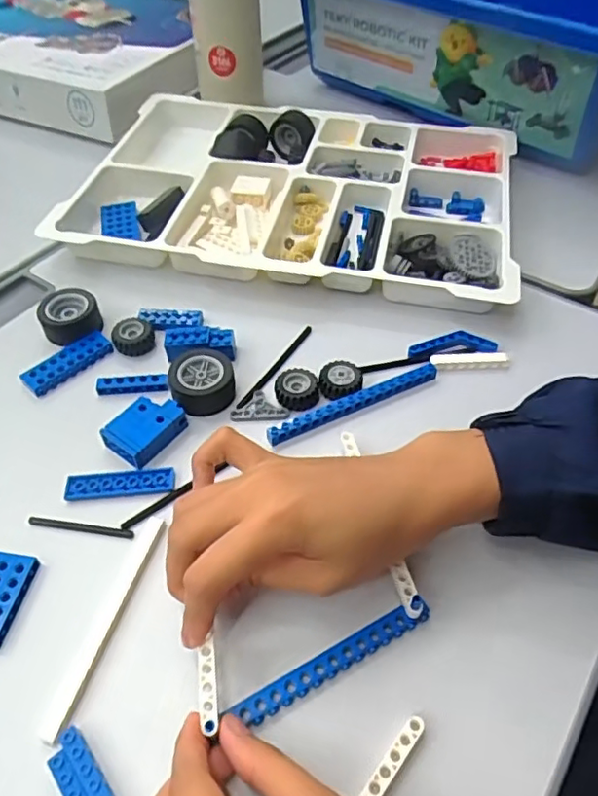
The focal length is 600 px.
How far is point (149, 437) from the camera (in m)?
0.37
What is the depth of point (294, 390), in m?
0.40
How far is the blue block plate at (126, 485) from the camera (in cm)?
36.2
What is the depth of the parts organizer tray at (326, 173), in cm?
55.0
